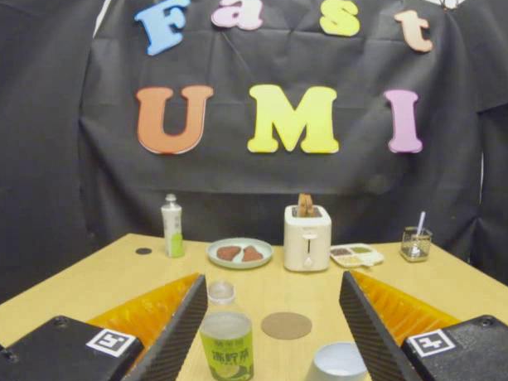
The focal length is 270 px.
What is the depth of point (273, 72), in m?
1.004
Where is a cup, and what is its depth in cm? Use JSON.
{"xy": [416, 242], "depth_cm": 70.8}
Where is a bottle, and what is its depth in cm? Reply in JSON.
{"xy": [169, 210], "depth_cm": 72.4}
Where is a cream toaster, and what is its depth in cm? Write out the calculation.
Location: (306, 227)
Edges: (284, 238), (330, 238)
Size in pixels = 330 − 284 = 46 px
Physical size ≈ 11.8 cm
Distance = focal length × physical size ÷ size in pixels = 270 × 11.8 ÷ 46 = 69.3 cm
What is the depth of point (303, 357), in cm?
30.5
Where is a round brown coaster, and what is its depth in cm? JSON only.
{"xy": [283, 325], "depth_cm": 40.3}
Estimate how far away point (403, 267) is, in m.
0.650
